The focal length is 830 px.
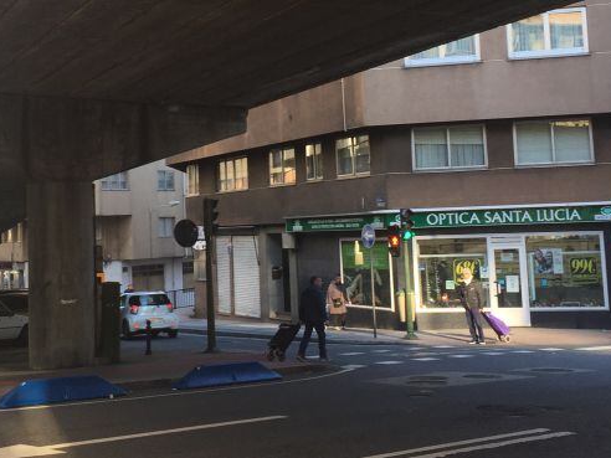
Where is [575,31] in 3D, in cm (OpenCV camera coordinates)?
(801, -592, 2591)

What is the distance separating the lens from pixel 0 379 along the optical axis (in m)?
13.4

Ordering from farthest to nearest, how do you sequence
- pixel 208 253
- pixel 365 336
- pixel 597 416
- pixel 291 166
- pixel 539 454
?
pixel 291 166 > pixel 365 336 > pixel 208 253 > pixel 597 416 > pixel 539 454

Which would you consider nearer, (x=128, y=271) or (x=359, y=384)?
(x=359, y=384)

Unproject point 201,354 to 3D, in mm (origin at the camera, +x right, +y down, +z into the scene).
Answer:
(-2237, 2696, 17609)

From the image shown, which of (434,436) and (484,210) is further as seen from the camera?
(484,210)

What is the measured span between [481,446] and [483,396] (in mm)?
3521

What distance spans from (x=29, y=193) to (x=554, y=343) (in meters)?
13.4

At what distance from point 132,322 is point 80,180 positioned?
10.5 m

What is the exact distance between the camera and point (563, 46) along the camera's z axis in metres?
25.8

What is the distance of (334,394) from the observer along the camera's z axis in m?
11.7

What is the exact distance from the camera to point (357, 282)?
28.0 m

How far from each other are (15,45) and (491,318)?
46.6 feet

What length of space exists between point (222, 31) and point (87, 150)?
4.86 meters

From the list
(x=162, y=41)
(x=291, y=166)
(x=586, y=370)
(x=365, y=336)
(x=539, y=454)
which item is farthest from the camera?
(x=291, y=166)

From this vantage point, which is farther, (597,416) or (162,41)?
(162,41)

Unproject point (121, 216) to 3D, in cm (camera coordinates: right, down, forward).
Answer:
(-1112, -75, 4886)

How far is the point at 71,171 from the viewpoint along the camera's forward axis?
15.1m

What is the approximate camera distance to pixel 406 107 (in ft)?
84.7

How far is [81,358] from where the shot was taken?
15.0 meters

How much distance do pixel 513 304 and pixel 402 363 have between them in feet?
35.1

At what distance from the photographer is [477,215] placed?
25.6 meters

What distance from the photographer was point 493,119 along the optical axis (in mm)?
25788
